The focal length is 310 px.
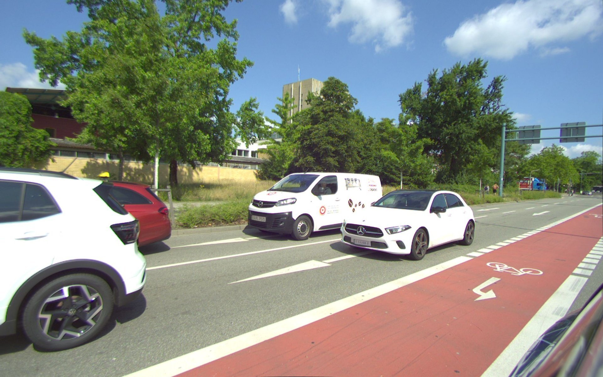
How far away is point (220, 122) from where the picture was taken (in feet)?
67.3

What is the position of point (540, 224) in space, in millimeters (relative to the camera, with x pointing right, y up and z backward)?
(10239, -1606, -13152)

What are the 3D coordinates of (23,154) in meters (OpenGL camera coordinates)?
(-18.49, 1.98, -21.02)

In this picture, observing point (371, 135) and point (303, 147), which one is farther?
point (371, 135)

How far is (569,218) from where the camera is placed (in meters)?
16.1

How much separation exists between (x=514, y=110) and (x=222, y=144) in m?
39.3

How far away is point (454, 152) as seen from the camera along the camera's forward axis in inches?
1762

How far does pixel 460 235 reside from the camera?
310 inches

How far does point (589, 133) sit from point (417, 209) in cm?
3187

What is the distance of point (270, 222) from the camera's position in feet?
26.9

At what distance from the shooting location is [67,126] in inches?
1676

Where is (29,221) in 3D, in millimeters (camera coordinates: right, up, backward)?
(-2283, -298, -2661)

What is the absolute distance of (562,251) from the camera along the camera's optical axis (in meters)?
7.48

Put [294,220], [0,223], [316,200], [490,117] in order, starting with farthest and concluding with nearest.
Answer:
[490,117]
[316,200]
[294,220]
[0,223]

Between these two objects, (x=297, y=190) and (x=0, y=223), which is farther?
(x=297, y=190)

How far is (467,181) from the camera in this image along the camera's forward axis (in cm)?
4359

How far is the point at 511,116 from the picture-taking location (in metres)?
39.9

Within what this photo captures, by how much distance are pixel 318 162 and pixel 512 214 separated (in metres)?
19.1

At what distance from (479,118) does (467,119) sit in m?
1.93

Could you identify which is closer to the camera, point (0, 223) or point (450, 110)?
point (0, 223)

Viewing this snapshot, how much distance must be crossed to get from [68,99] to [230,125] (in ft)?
33.3

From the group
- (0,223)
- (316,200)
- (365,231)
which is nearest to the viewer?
(0,223)

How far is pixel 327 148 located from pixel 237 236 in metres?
21.6
